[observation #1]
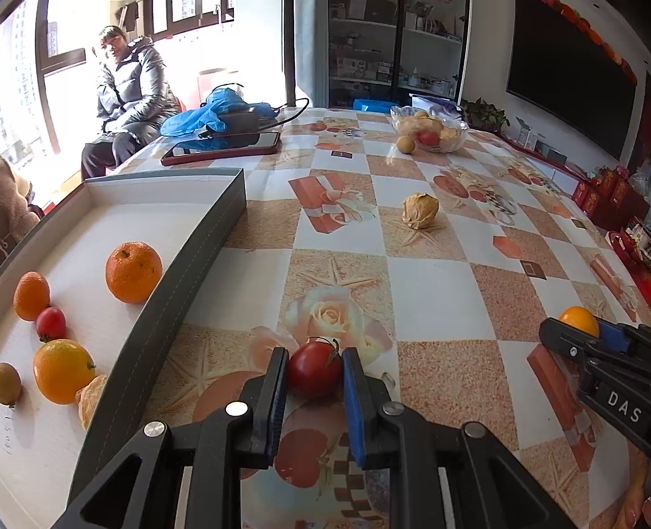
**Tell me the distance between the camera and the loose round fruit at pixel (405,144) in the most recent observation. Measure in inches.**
13.0 in

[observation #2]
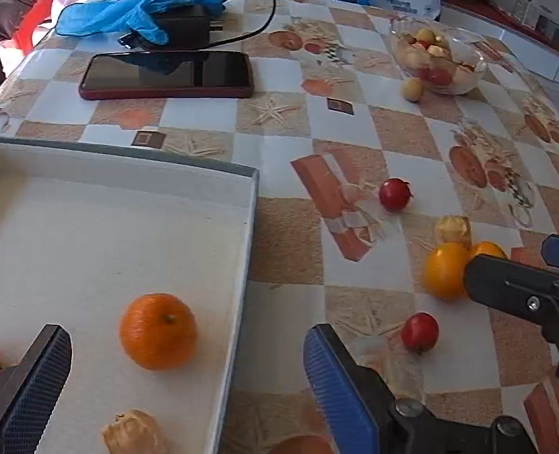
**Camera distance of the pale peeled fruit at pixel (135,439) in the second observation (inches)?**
5.3 in

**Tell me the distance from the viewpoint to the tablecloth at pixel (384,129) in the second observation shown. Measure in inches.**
13.2 in

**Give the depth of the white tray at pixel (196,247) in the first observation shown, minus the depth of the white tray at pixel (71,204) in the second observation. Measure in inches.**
-3.3 in

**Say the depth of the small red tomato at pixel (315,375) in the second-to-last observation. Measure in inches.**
3.9 in

